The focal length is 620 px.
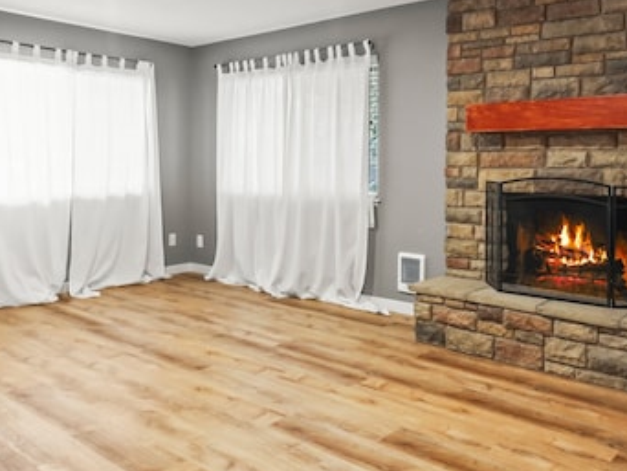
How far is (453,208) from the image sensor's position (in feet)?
15.0

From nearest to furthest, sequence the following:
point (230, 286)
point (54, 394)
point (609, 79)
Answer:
1. point (54, 394)
2. point (609, 79)
3. point (230, 286)

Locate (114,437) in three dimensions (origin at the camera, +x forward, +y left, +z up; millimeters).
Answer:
(2816, 887, -884)

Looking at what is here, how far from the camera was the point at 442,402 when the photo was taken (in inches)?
132

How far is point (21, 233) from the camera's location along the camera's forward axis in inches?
205

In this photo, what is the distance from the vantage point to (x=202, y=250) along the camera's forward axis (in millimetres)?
6765

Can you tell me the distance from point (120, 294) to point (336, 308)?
1.99m

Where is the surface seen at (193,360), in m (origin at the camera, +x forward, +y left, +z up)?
(3.90, 0.75, -0.76)

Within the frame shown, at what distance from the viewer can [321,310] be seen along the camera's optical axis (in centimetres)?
521

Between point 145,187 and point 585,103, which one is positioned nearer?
point 585,103

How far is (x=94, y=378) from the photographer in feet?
11.6

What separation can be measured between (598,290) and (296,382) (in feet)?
6.41

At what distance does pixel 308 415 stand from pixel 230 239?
3374 millimetres

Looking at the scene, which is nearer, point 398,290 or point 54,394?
point 54,394

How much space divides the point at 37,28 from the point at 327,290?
3451mm

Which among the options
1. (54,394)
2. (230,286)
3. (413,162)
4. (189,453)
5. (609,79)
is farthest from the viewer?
(230,286)

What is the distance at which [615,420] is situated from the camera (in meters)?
3.20

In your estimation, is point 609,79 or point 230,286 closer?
point 609,79

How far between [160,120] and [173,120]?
162mm

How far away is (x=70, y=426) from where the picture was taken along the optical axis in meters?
2.91

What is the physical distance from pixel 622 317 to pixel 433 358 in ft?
3.58

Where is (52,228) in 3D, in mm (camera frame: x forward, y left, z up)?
(5414, 2329, 69)

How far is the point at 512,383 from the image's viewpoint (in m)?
3.65
